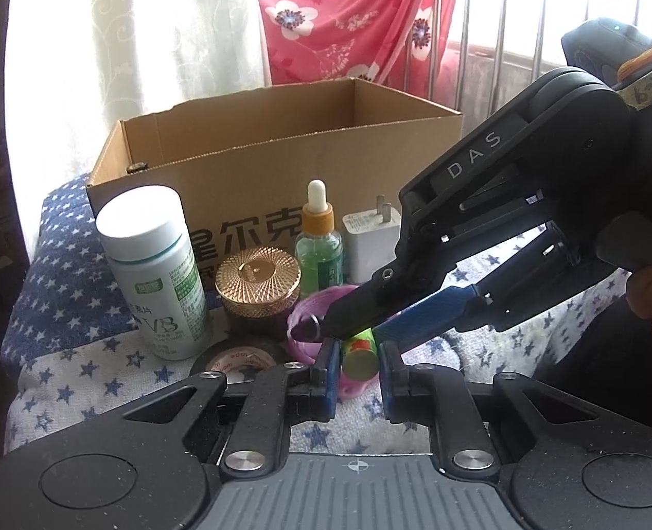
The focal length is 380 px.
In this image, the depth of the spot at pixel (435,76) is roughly 126.0 centimeters.
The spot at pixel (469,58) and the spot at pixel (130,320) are 127.9 centimeters apart.
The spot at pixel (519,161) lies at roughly 9.8 centimeters from the camera.
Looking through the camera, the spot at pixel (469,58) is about 110.5 centimeters away.
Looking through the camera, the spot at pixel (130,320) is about 26.4 centimeters away.
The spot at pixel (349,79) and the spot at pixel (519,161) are 40.1 centimeters apart.
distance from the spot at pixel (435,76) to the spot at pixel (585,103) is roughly 137.8 centimeters
